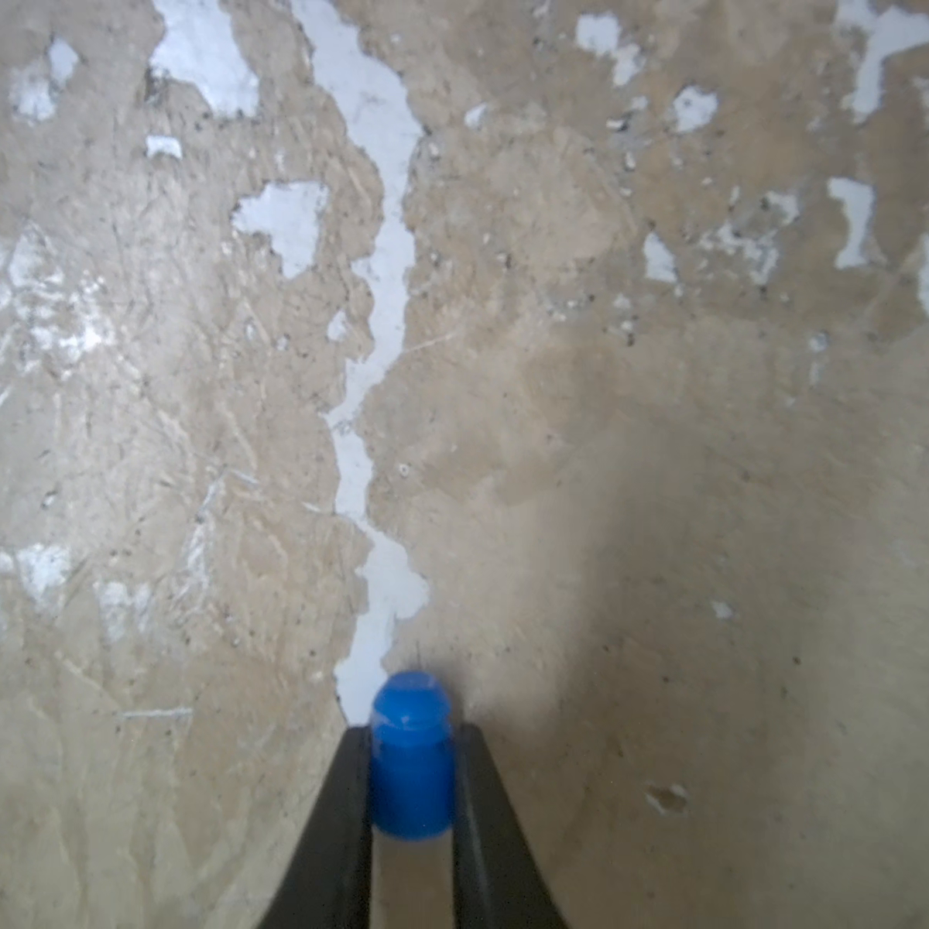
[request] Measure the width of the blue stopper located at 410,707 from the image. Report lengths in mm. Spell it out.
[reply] Thirteen millimetres.
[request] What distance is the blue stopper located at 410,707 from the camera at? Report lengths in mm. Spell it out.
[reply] Eighty-seven millimetres.
